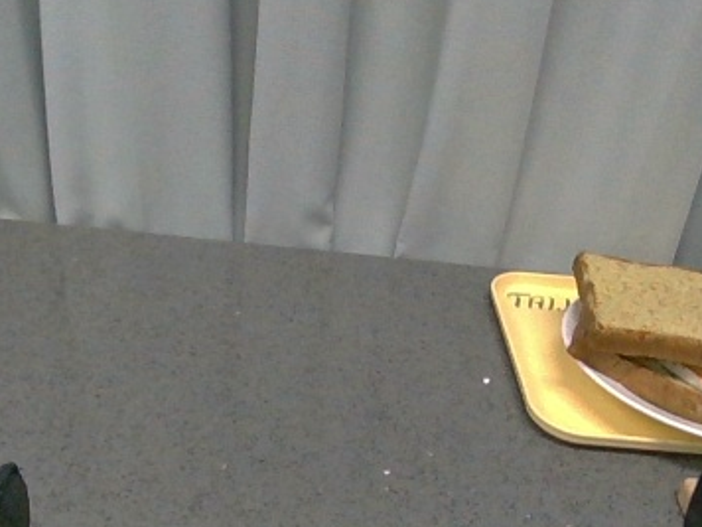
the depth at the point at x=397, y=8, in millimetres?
659
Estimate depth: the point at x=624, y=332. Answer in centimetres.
53.5
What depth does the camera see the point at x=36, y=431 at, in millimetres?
481
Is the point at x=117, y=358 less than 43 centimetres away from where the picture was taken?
No
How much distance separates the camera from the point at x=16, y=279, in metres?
0.658
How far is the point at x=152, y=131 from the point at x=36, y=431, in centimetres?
31.9
